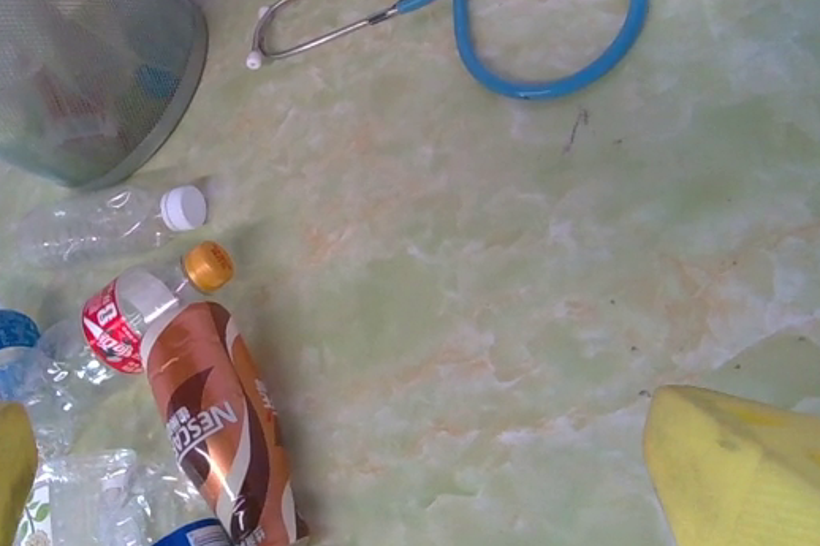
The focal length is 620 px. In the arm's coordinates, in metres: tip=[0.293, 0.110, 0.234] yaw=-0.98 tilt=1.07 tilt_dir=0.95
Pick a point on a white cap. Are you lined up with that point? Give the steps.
White cap: at (182, 206)
Where the gripper would land if it went straight down: (627, 491)
Offset right in the image ≈ -0.242 m
Offset up in the image ≈ 0.194 m
Image right, in the arm's axes = (cos(yaw), sin(yaw)) = (cos(-0.98), sin(-0.98)) = (0.557, -0.830)
Image up, in the arm's axes = (-sin(yaw), cos(yaw)) = (0.830, 0.557)
Move = offset right * image right + offset up * image up = -0.242 * (0.557, -0.830) + 0.194 * (0.830, 0.557) = (0.026, 0.309) m
New position = tip + move = (0.293, 0.110) + (0.026, 0.309) = (0.319, 0.419) m
Length of the move = sqrt(0.026^2 + 0.309^2) = 0.310 m
Lined up (within 0.02 m)? 0.310 >= 0.02, so no
